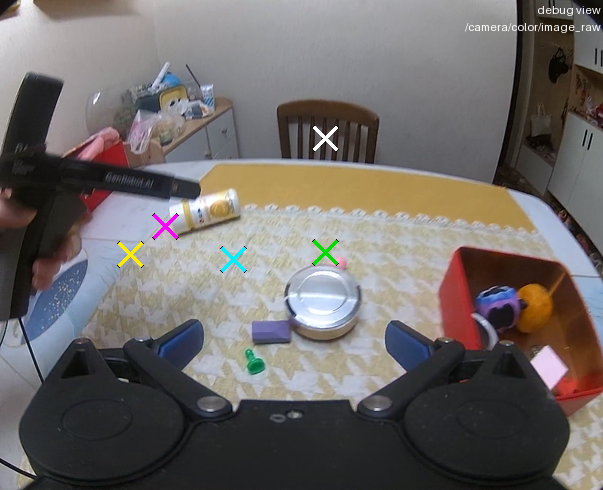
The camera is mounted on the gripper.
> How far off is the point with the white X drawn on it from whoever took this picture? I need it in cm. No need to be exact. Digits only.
113
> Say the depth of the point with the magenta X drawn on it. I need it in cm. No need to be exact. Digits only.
43
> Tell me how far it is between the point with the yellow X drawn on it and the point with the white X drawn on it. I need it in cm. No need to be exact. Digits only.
98
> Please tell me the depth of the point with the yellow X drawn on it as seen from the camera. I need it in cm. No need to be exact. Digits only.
39
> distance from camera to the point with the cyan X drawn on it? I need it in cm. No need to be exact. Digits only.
37
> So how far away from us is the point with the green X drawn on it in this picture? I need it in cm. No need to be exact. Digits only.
37
